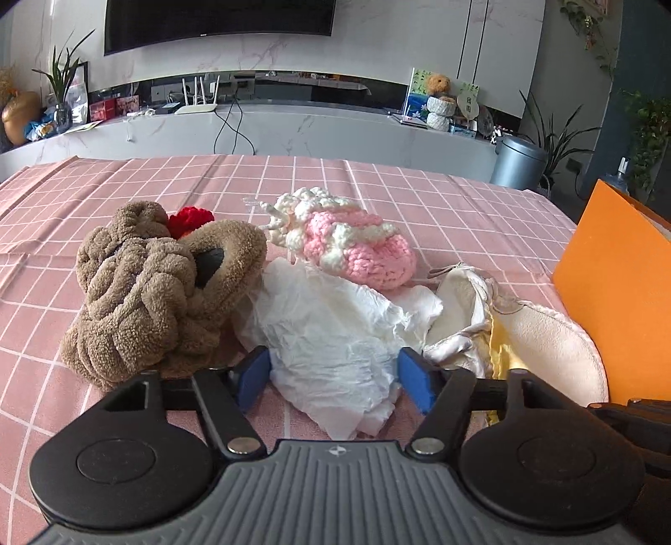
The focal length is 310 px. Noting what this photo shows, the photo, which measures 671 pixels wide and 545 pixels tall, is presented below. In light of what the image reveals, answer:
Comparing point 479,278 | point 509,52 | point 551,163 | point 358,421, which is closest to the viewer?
point 358,421

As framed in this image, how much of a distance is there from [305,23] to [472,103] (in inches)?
37.28

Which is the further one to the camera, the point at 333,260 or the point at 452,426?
the point at 333,260

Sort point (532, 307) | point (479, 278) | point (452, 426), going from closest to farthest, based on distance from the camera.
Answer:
point (452, 426) < point (479, 278) < point (532, 307)

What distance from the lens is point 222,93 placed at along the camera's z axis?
4.266 feet

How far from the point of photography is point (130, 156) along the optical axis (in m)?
1.230

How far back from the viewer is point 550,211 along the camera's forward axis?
43.4cm

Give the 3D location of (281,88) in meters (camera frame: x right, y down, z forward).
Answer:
(-0.284, -0.976, 1.354)

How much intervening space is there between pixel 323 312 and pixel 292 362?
0.030 meters

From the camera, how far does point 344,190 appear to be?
14.10 inches

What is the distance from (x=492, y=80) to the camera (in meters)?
1.317

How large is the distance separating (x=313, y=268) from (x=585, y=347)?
0.697 ft

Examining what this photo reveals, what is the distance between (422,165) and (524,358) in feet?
4.616

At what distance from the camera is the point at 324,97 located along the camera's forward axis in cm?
140.8

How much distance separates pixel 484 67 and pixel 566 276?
5.444ft

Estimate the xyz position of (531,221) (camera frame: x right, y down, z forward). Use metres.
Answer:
(0.278, -0.083, 0.377)

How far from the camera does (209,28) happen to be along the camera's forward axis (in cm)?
102.1

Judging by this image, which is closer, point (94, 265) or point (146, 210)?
point (94, 265)

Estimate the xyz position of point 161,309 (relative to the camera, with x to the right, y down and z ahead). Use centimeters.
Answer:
(-7.2, 1.2, 11.3)

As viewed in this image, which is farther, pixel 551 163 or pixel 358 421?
pixel 551 163

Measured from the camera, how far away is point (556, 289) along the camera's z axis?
0.254 meters

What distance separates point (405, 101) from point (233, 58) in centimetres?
92.4

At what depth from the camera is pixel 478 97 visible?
54.77 inches
